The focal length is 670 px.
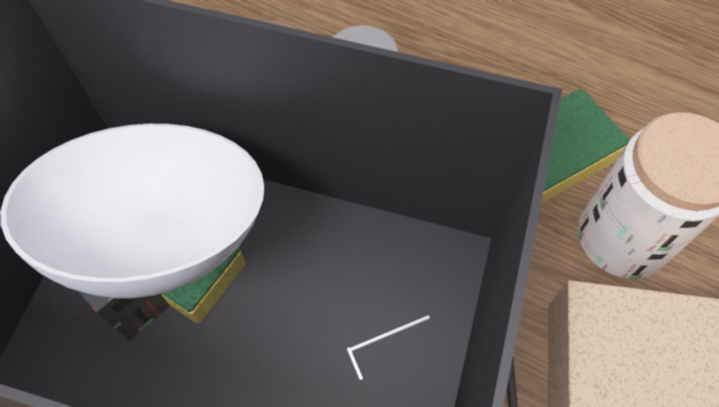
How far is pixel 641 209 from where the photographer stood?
0.488 meters

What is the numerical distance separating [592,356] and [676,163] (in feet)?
0.498

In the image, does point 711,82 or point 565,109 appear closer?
point 565,109

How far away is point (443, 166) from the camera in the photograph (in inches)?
20.30

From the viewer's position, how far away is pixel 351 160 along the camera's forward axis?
0.549 m

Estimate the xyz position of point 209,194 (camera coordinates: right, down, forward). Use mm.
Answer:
(-118, -7, 520)

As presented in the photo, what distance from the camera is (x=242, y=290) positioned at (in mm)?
578

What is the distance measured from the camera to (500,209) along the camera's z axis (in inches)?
21.64

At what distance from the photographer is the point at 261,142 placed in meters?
0.566

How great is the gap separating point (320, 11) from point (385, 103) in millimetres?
302

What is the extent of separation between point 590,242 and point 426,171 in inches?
6.44

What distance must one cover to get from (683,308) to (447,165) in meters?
0.210

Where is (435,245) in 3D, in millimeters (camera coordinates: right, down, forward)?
(68, 38, 597)

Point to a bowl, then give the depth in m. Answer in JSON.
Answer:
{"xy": [133, 209], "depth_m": 0.519}

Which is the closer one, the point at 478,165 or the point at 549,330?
the point at 478,165

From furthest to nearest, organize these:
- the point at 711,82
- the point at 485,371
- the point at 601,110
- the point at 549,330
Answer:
the point at 711,82, the point at 601,110, the point at 549,330, the point at 485,371

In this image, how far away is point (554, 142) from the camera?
60.8 centimetres

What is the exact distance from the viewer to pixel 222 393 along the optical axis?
1.766 feet
